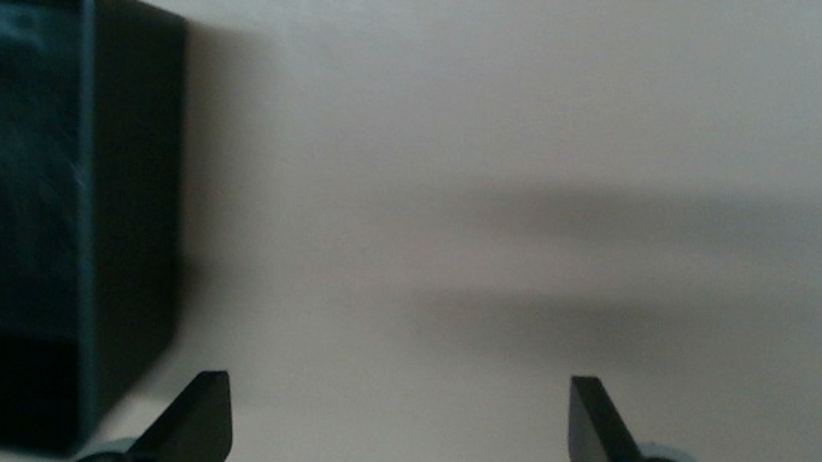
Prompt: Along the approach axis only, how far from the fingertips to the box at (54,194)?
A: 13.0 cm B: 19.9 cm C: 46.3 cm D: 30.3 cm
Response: B

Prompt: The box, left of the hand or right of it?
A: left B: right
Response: A

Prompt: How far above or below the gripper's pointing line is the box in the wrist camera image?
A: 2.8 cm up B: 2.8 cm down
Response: A

